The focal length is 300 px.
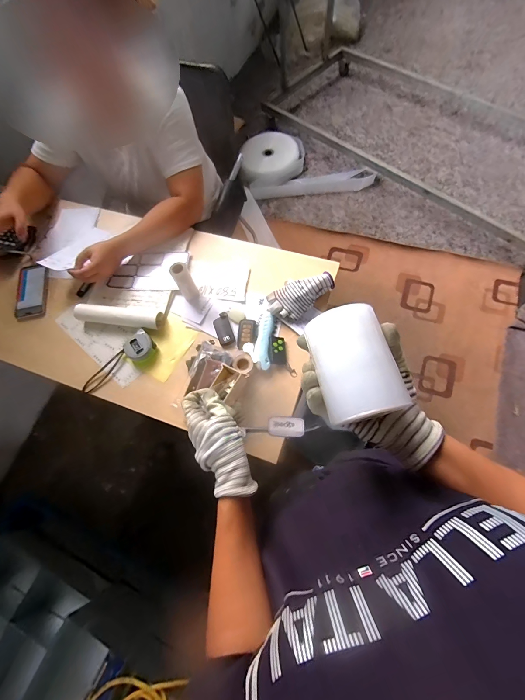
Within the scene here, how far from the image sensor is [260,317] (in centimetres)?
69.9

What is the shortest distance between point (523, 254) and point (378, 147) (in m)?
1.09

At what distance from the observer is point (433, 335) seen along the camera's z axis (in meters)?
1.38

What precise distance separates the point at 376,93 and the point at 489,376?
1.94 m

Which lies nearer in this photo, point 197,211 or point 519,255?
point 197,211

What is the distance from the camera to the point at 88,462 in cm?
124.9

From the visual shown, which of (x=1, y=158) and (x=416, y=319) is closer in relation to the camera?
(x=1, y=158)

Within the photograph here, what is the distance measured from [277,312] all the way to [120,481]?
3.549ft

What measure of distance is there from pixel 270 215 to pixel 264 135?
20.21 inches

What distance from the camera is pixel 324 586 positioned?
0.708 feet

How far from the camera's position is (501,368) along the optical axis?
4.203ft

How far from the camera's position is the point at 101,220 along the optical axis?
850 mm

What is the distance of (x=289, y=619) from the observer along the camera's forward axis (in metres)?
0.20

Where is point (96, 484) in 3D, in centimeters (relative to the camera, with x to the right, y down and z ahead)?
(-67.9, 54.8, 123.1)

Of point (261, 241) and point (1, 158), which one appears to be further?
point (261, 241)

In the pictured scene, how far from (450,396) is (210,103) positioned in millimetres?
1430

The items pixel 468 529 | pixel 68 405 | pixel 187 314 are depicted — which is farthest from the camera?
pixel 68 405

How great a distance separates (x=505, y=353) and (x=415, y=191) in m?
0.97

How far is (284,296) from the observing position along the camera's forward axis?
0.67m

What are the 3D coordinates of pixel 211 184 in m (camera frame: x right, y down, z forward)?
(-0.185, -0.601, 1.094)

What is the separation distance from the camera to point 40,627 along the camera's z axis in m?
0.89

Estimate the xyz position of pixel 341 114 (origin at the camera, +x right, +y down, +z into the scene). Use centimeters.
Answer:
(53.6, -159.8, 204.9)

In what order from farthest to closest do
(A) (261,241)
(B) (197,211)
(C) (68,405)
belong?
(A) (261,241) > (C) (68,405) > (B) (197,211)
